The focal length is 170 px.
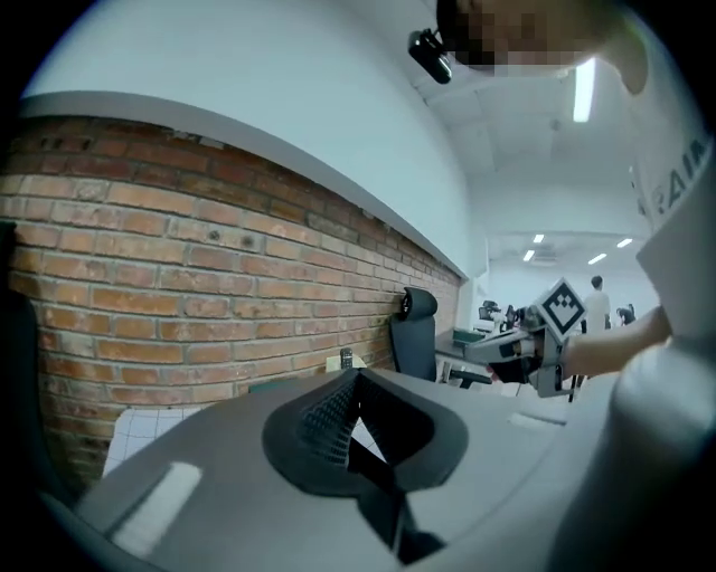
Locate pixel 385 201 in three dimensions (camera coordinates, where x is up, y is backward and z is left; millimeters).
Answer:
(308, -566, -100)

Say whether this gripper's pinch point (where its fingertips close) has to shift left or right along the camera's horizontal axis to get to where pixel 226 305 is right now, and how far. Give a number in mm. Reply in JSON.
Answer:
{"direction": "left", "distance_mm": 330}

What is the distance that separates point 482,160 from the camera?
1698mm

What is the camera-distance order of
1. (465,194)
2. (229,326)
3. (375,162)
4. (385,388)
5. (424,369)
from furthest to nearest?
(465,194), (424,369), (375,162), (229,326), (385,388)

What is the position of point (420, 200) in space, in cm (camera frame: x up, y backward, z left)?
(44.6, -78.5, -32.1)

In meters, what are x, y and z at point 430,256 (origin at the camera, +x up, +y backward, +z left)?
(0.240, -1.260, -0.571)

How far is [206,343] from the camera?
315 mm

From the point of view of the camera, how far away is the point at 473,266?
207.7cm

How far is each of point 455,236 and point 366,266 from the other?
3.704 feet

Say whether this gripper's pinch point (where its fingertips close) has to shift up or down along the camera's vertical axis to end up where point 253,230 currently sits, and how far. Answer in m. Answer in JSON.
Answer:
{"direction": "up", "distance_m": 0.201}

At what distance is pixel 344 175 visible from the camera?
42.6cm

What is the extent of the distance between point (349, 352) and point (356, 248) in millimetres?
395

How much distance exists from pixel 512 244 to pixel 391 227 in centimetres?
564.8

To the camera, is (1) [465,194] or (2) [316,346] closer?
(2) [316,346]

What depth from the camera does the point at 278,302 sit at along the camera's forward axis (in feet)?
1.484

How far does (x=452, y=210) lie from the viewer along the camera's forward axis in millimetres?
1290

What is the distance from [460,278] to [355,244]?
2.131 m

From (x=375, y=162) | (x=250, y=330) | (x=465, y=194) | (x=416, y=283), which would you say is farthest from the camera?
(x=465, y=194)

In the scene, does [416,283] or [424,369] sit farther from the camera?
[416,283]

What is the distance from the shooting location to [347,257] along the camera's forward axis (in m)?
0.634

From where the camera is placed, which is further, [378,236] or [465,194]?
[465,194]

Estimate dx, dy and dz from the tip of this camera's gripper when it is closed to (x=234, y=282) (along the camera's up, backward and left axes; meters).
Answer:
(0.065, -0.255, 0.314)

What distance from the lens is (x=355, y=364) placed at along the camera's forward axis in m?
0.567

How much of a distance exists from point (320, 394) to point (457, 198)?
1944 mm

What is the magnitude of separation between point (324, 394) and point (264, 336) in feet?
1.432

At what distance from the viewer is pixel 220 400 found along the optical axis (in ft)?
1.071

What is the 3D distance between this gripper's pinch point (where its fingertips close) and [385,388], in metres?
0.031
